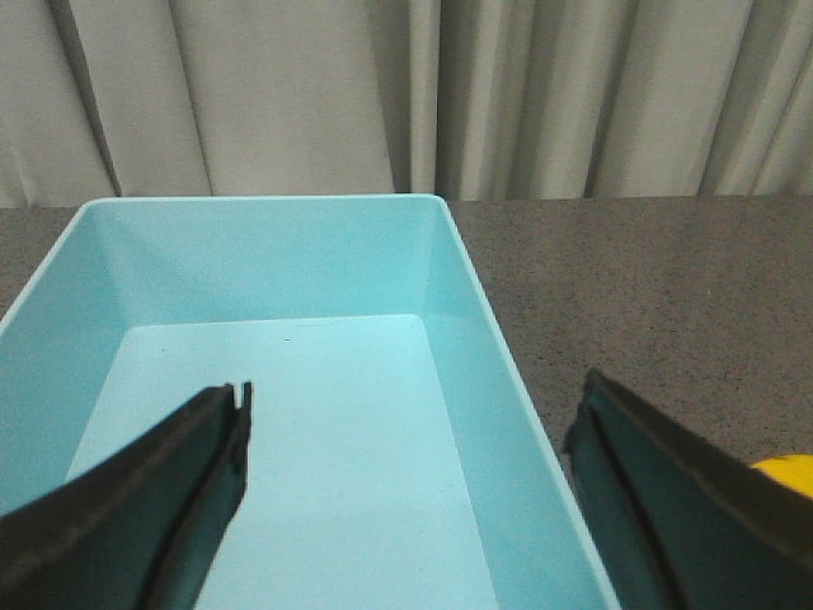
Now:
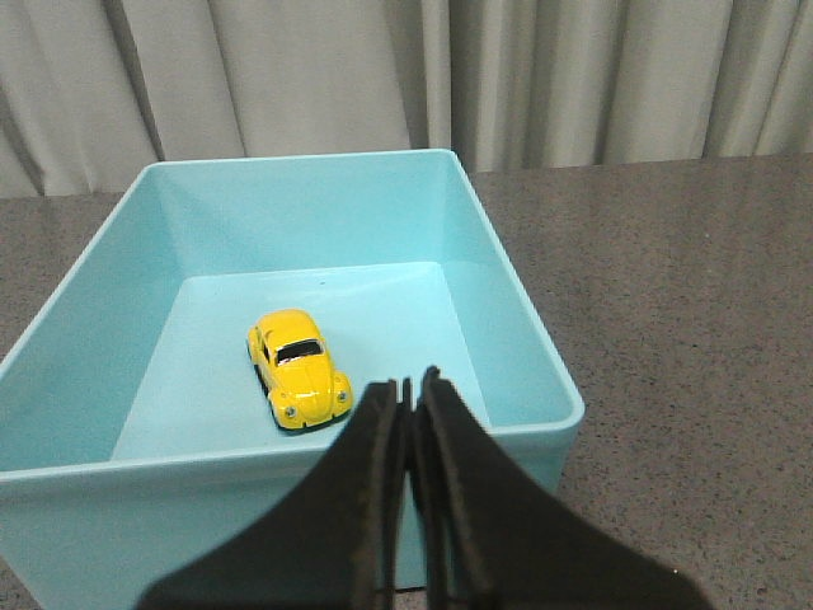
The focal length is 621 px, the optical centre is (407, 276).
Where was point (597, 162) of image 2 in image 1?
[589, 194]
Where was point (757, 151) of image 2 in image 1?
[756, 189]
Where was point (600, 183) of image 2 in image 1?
[592, 221]
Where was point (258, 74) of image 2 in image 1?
[224, 85]
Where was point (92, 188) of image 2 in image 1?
[30, 202]
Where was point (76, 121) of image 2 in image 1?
[14, 129]
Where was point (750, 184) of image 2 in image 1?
[749, 230]
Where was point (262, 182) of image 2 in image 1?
[222, 225]
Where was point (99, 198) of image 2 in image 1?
[38, 215]
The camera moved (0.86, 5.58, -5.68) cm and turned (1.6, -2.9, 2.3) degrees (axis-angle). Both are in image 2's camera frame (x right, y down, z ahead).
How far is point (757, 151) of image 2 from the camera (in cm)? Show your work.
In image 1: (756, 189)
Lens distortion: small
With the camera's turn undone = (756, 189) rotated by (-1.6, 2.9, -2.3) degrees = (794, 189)
Shift in y = 189 - 151 = 38 px
Pixels from centre = 189 - 276 = -87 px
Depth = (focal length * move down - pixels from centre * move ahead) / shift = (621 * 5.58 - (-87) * (-5.68)) / 38 = (3465.18 - 494.16) / 38 = 2971.02 / 38 = 78.2 cm
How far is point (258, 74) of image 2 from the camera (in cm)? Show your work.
In image 1: (224, 85)
Lens distortion: small
With the camera's turn undone = (224, 85) rotated by (-1.6, 2.9, -2.3) degrees = (252, 113)
Shift in y = 113 - 74 = 39 px
Pixels from centre = 113 - 276 = -163 px
Depth = (focal length * move down - pixels from centre * move ahead) / shift = (621 * 5.58 - (-163) * (-5.68)) / 39 = (3465.18 - 925.84) / 39 = 2539.34 / 39 = 65.1 cm
